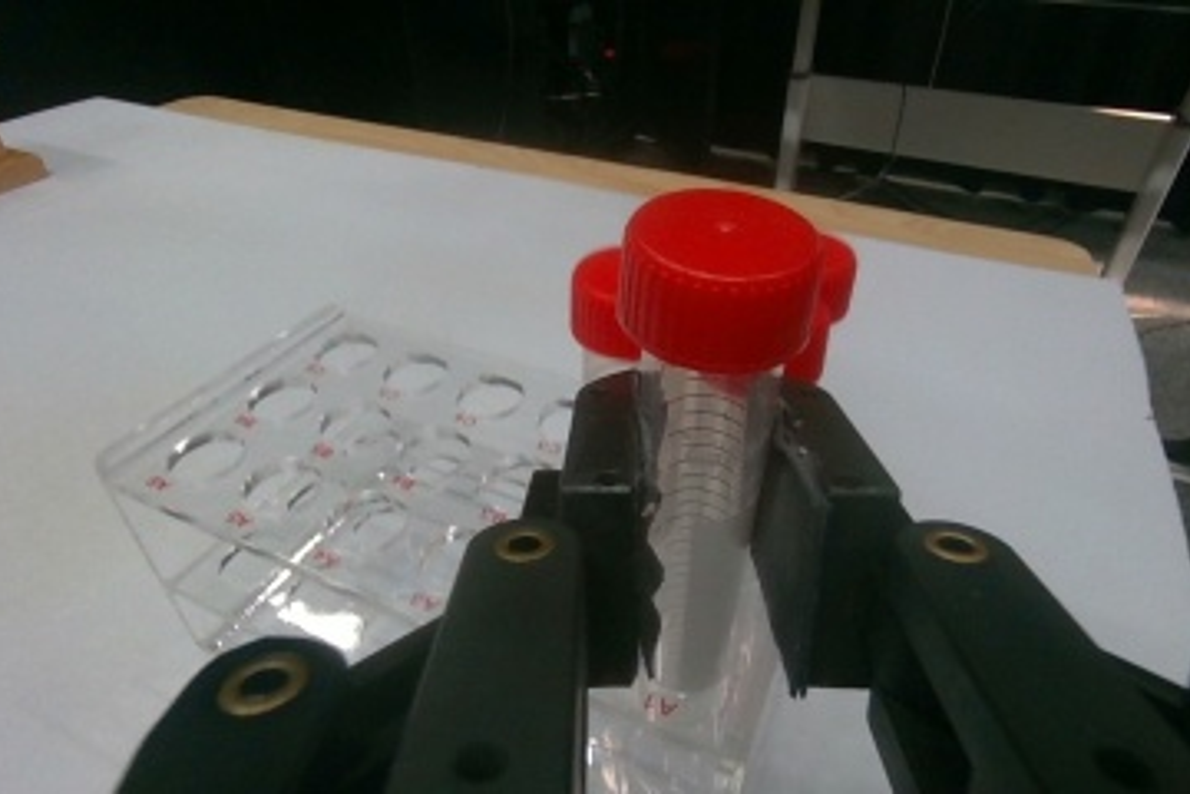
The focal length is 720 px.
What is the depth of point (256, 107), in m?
0.68
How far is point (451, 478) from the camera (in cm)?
16.5
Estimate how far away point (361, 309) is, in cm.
35.4
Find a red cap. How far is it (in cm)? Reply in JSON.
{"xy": [718, 296], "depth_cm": 6.7}
